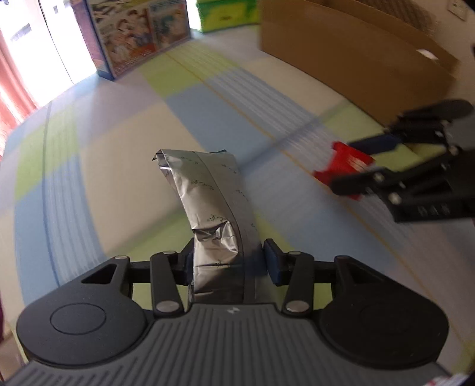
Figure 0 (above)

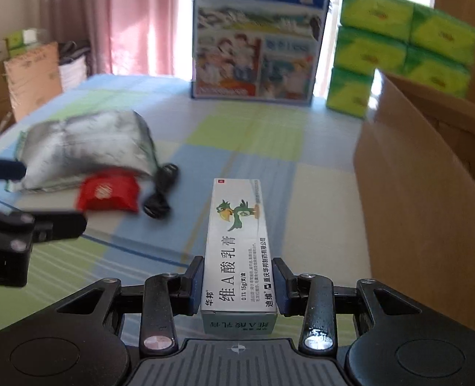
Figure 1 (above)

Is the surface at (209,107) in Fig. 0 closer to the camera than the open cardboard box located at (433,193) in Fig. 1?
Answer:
no
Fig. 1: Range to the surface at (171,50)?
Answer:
approx. 50.2 inches
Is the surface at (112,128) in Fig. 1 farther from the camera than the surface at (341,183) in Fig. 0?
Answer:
yes
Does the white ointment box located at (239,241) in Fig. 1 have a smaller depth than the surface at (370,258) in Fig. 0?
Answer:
yes
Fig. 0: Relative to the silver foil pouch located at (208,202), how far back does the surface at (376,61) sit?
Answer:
approx. 3.3 inches
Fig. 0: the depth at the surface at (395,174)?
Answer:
approx. 4.6 inches
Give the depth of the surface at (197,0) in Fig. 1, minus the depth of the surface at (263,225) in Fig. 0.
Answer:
6.3 inches
